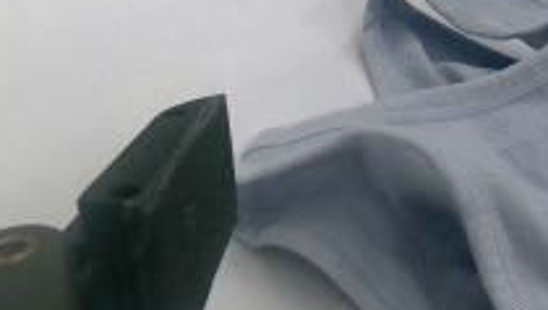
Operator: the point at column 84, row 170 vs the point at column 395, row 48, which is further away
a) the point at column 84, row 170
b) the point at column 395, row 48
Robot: b)
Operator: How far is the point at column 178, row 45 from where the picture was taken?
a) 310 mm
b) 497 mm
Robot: a)
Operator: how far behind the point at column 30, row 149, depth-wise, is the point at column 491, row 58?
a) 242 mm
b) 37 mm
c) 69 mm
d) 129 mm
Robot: c)
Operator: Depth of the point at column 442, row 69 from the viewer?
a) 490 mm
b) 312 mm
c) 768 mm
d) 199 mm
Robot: b)
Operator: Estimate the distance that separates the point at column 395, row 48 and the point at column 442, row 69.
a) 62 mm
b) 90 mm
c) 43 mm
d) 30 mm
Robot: d)
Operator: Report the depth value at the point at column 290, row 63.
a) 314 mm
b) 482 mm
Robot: a)
